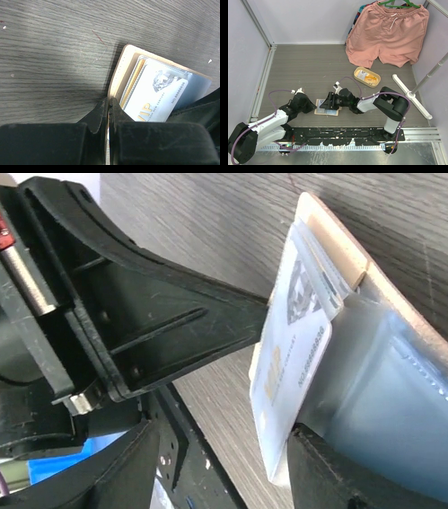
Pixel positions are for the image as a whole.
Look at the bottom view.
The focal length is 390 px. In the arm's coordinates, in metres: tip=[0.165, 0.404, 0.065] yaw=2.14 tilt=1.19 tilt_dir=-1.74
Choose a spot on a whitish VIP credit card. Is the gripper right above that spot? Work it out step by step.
Whitish VIP credit card: at (290, 375)
Where the gripper would land: (267, 423)
Gap right in the image ≈ 0.018 m
Gap up in the image ≈ 0.023 m
Image right, in the arm's axes = (cos(yaw), sin(yaw)) = (cos(2.14), sin(2.14)) = (-0.539, 0.842)
Image up, in the arm's axes = (-sin(yaw), cos(yaw)) = (-0.842, -0.539)
Move = gap right × image right + gap up × image up = 0.018 × (-0.539, 0.842) + 0.023 × (-0.842, -0.539) = (-0.029, 0.003) m
Target = tip + move = (0.165, 0.404) + (-0.029, 0.003) = (0.136, 0.407) m
Length of the move = √((-0.029)² + 0.003²) = 0.029 m
Lined up (within 0.02 m)? 0.029 ≥ 0.02, so no
